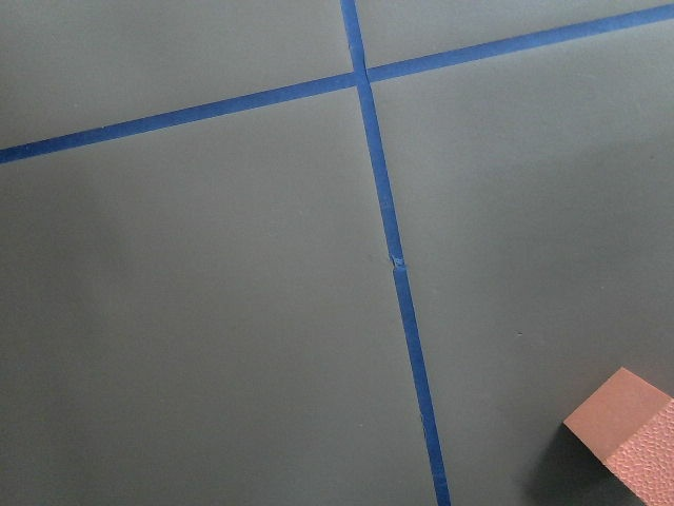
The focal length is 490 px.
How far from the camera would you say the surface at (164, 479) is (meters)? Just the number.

0.375

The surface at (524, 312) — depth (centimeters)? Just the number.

35.6

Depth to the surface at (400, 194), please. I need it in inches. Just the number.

13.8

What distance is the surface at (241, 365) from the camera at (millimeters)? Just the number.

365

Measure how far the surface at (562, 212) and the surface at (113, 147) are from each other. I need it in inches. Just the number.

12.8

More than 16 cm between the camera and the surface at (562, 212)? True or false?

True

